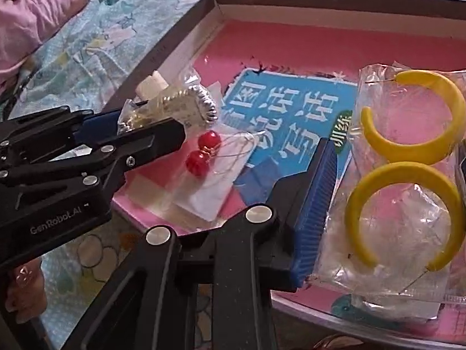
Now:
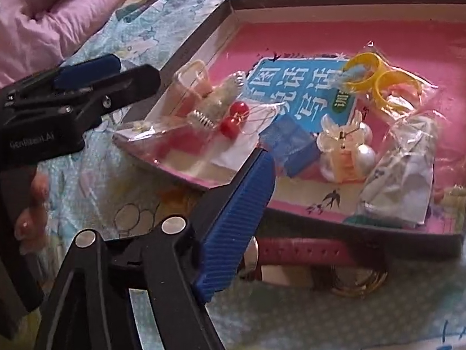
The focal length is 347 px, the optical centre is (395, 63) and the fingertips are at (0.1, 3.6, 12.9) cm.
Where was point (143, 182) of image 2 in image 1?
[105, 211]
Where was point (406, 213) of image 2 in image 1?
[416, 312]
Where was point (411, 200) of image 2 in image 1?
[423, 296]
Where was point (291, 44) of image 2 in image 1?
[282, 53]
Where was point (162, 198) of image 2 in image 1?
[122, 239]
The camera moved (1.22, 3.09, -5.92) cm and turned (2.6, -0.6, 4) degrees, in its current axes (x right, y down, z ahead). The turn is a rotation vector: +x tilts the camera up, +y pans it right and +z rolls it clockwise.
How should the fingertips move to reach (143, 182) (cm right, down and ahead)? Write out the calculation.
Match in image 1: (105, 211)
Lens distortion: too large to triangulate
Estimated depth ≈ 23.4 cm
Right of the camera ≈ -22.4 cm
Down from the camera ≈ 10.6 cm
Offset = (right, down, depth) - fingertips = (-22.4, 10.6, 23.4) - (0.1, 3.6, 12.9) = (-22.5, 7.0, 10.5) cm
If I closed now, would that point be between the fingertips? no
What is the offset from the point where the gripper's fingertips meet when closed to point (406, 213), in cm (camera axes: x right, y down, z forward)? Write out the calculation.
Match in image 1: (416, 312)
Lens distortion: too large to triangulate
Estimated depth ≈ 17.6 cm
Right of the camera ≈ 0.6 cm
Down from the camera ≈ 8.2 cm
Offset = (right, down, depth) - fingertips = (0.6, 8.2, 17.6) - (0.1, 3.6, 12.9) = (0.5, 4.6, 4.7) cm
If I closed now, would that point be between the fingertips? no
